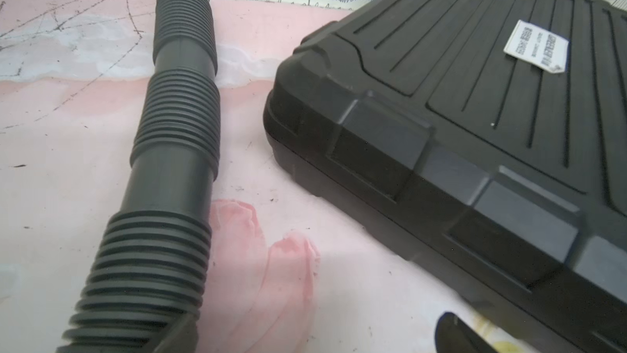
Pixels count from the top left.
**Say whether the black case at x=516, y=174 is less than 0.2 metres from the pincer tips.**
yes

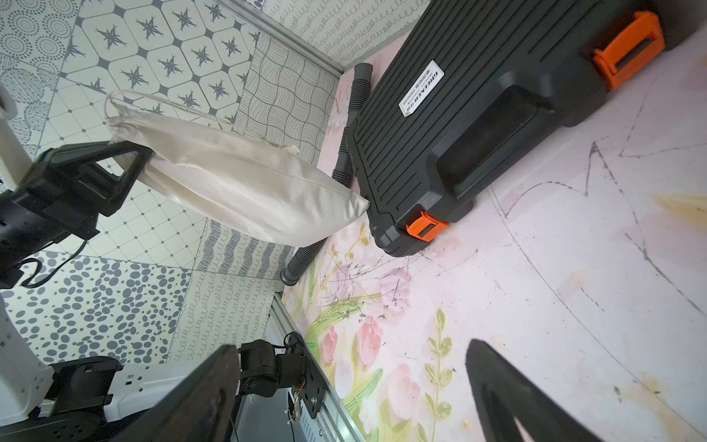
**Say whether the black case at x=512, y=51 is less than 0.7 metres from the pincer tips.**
yes

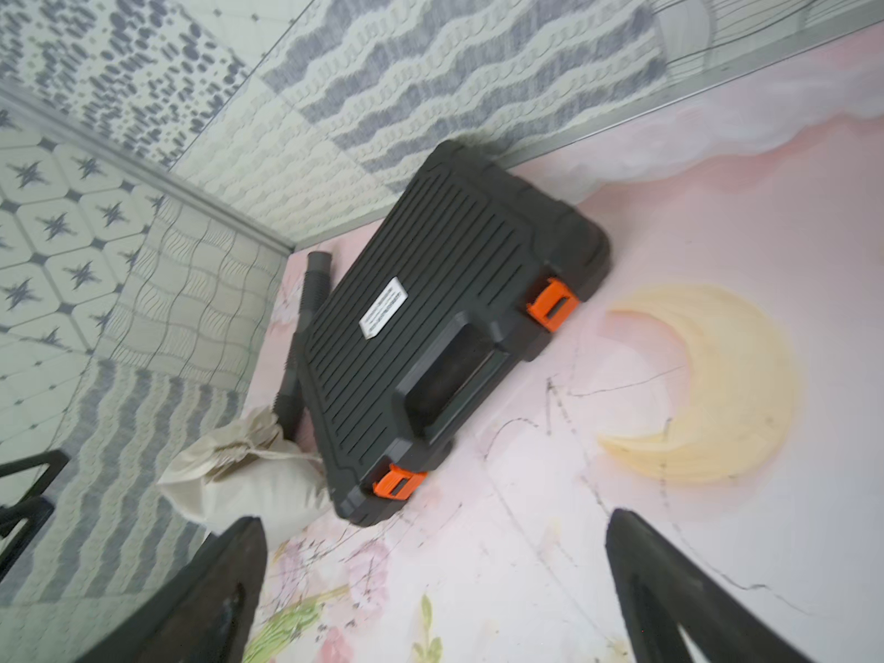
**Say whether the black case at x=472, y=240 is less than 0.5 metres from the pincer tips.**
yes

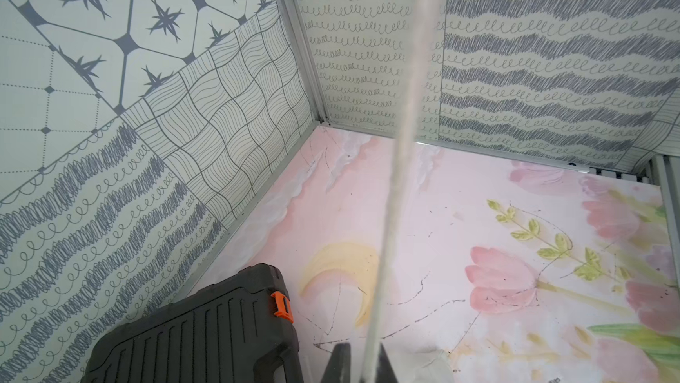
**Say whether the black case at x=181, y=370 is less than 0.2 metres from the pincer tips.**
no

